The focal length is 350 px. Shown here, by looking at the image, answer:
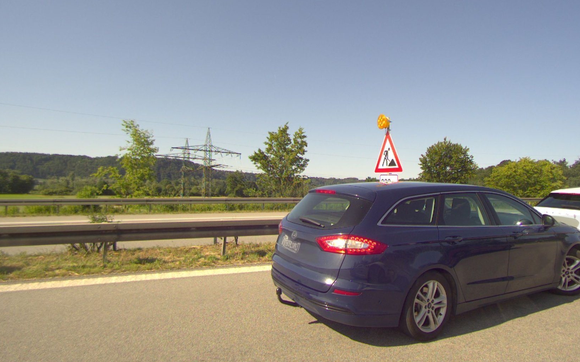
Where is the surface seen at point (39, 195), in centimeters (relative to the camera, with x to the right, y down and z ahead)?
(-1363, 74, 1970)

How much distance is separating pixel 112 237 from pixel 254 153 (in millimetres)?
21800

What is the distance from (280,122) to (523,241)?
78.7ft

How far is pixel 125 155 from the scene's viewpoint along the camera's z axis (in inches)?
865

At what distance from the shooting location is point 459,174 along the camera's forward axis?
36850 mm

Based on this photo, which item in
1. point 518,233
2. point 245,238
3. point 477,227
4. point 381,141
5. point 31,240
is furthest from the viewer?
point 245,238

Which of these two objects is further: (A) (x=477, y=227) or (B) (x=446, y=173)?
(B) (x=446, y=173)

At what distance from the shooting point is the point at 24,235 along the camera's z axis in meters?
5.44

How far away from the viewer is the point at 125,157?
21.9m

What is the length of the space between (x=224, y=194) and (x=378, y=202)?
55.3 feet

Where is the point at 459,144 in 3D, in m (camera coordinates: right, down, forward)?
(18.49, -3.84, 37.16)

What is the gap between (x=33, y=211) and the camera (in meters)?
16.6

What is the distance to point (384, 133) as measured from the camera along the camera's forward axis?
8.77 meters

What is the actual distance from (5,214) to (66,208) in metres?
3.88

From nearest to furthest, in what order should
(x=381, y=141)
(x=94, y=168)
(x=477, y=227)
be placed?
(x=477, y=227), (x=381, y=141), (x=94, y=168)

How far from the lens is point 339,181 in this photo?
3742mm

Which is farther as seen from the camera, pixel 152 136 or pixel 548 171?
pixel 548 171

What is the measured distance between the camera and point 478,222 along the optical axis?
12.7 ft

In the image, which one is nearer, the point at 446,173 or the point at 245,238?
the point at 245,238

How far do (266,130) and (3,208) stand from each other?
54.6 ft

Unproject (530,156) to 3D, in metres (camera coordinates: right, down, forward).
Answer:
(28.27, -2.75, 39.65)

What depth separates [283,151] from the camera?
84.0 feet

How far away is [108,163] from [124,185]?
1666 mm
